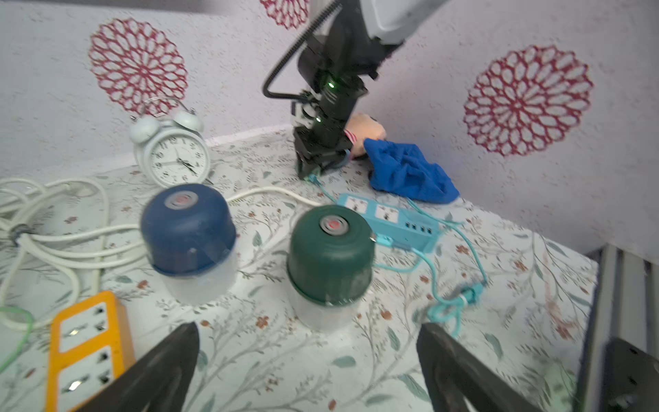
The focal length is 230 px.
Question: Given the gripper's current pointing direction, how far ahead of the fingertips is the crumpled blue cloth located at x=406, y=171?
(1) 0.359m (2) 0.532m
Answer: (1) 0.359m

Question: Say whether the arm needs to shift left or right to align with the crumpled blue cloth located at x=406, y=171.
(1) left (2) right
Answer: (2) right

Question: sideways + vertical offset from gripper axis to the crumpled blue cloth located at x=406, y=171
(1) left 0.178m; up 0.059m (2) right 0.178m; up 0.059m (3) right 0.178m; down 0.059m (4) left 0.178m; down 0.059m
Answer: (3) right 0.178m; down 0.059m

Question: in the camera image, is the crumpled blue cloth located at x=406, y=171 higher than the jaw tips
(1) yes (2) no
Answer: (1) yes

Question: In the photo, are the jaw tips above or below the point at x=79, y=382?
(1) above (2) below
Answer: (1) above

